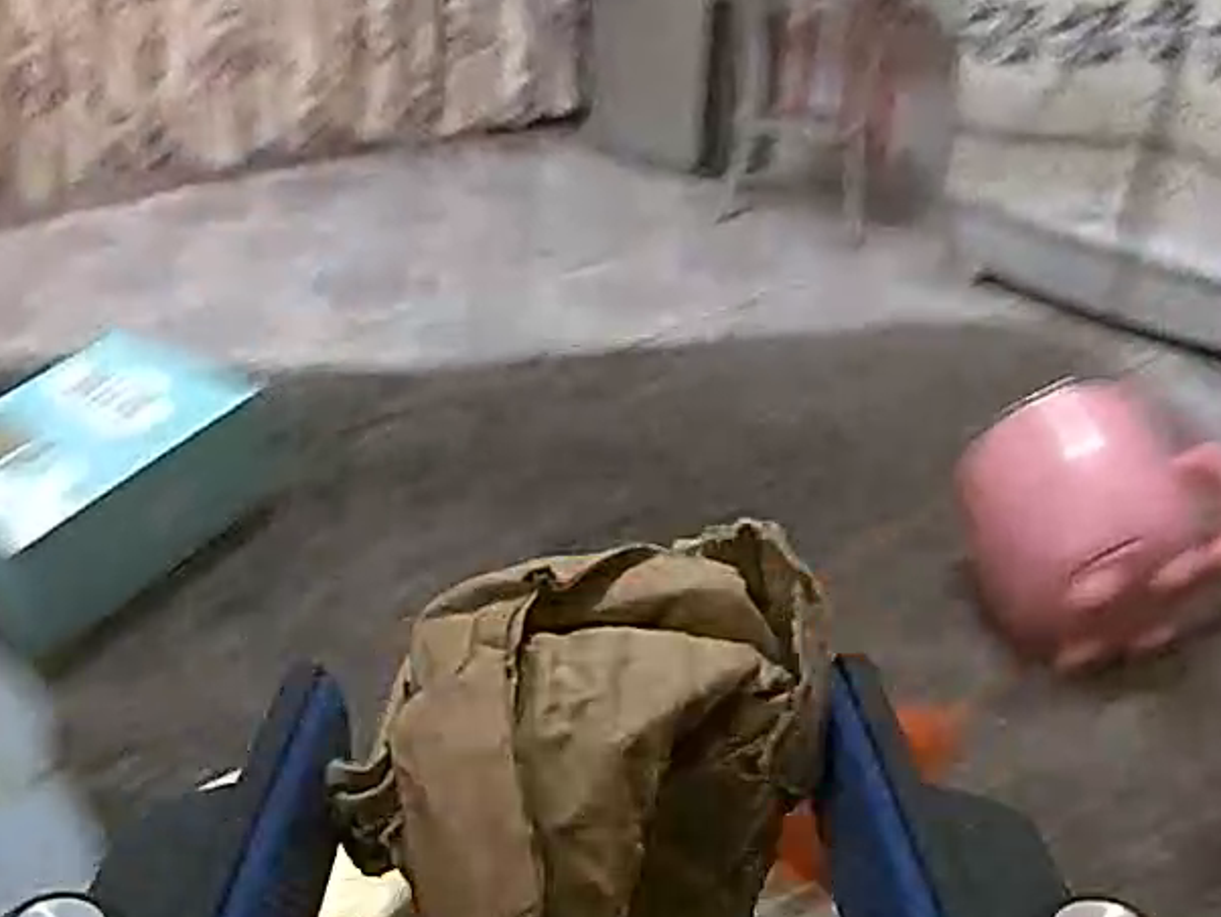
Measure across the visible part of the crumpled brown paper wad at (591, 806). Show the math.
Actual size ≈ 4.0 cm
Endpoints: (398, 869), (820, 732)
Size in the image = √((820 - 398)² + (869 - 732)²) = 444 px
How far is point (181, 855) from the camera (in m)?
0.085
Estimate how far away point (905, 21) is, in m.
2.609
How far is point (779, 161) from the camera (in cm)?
290.1
